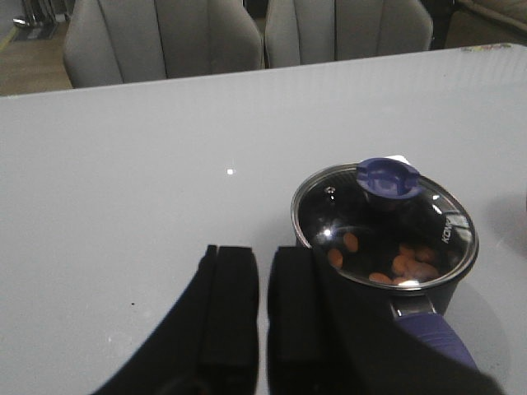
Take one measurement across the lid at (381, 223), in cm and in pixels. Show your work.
Physical span ≈ 17.2 cm
Edges: (311, 176), (459, 276)
Apparent span = √((459 - 311)² + (276 - 176)²) = 179 px
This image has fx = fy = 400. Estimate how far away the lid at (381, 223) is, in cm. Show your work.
Distance from the camera = focal length · physical span / apparent span = 400 · 17.2 / 179 = 38.4 cm
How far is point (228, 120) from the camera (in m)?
0.73
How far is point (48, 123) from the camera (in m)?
0.72
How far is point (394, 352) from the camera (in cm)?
7.1
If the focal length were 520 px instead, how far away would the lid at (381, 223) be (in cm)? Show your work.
Distance from the camera = focal length · physical span / apparent span = 520 · 17.2 / 179 = 50.0 cm
